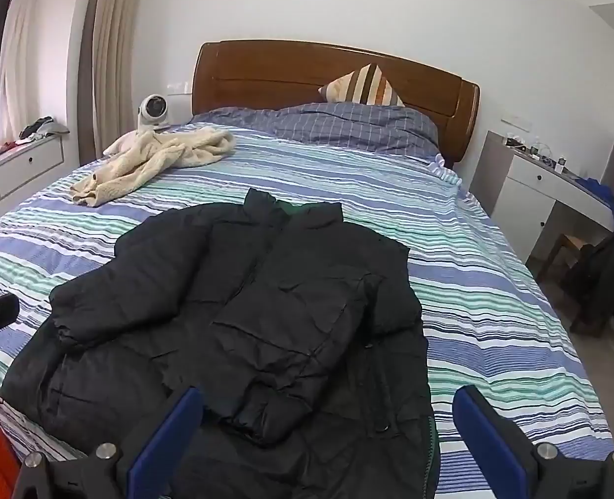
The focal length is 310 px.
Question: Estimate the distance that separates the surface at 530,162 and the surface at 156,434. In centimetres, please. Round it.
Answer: 197cm

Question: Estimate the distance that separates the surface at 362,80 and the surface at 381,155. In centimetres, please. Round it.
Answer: 64cm

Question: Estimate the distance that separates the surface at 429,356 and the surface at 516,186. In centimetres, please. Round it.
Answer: 164cm

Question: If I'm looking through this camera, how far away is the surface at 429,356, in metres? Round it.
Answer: Roughly 0.38m.

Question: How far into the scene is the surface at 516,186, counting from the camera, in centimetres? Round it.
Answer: Around 148cm.

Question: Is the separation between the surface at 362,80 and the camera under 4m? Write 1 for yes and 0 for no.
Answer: 1

